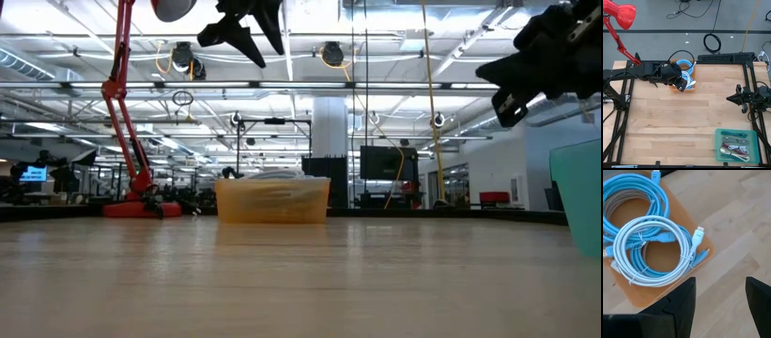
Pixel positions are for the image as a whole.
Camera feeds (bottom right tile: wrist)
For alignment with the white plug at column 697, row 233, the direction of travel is left.
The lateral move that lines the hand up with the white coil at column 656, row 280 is 10.2 centimetres to the left.
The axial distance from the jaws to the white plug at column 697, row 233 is 20.4 centimetres.
